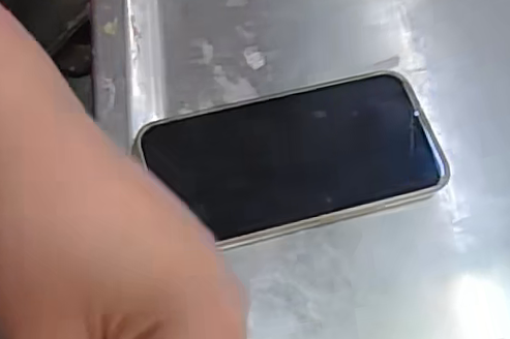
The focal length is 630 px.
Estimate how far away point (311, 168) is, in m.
0.328
